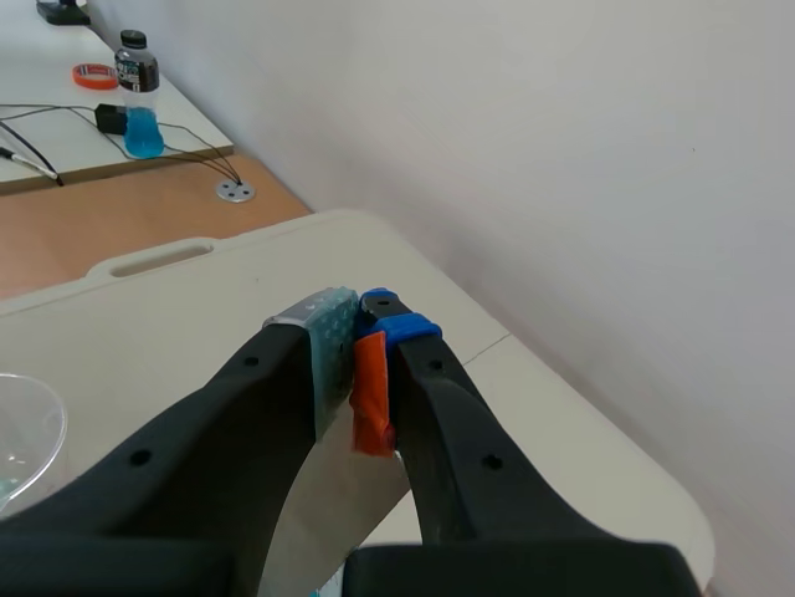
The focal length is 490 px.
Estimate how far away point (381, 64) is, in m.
0.714
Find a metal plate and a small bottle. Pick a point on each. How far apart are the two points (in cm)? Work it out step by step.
Metal plate: pixel (230, 192), depth ≈ 94.5 cm
Small bottle: pixel (137, 69), depth ≈ 81.9 cm
Difference in the image plane ≈ 21.8 cm
Depth difference = 94.5 - 81.9 = 12.6 cm
Total distance = sqrt(difference in the image plane^2 + depth difference^2) = sqrt(21.8^2 + 12.6^2) = 25.2 cm
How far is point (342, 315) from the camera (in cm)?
11.8
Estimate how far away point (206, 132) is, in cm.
104.6
